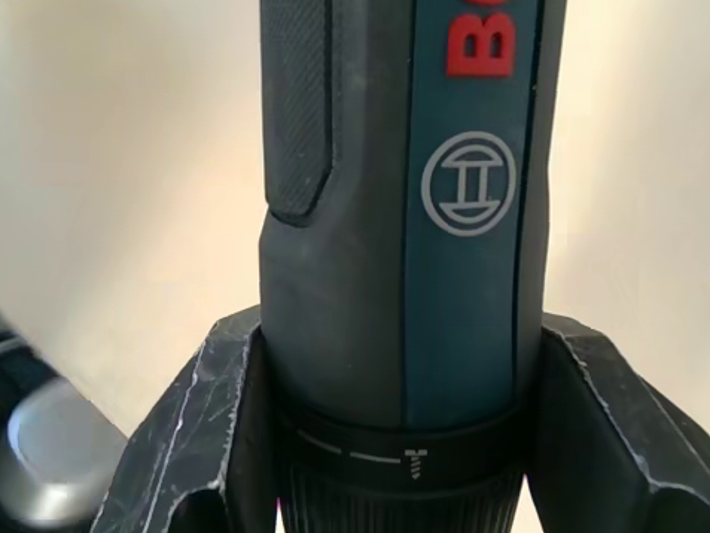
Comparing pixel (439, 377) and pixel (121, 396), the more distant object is pixel (121, 396).
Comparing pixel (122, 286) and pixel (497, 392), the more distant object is pixel (122, 286).
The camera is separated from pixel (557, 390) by 7.4 centimetres.
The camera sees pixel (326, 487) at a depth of 7.5 centimetres.
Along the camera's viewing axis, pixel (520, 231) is 6.5 centimetres out.
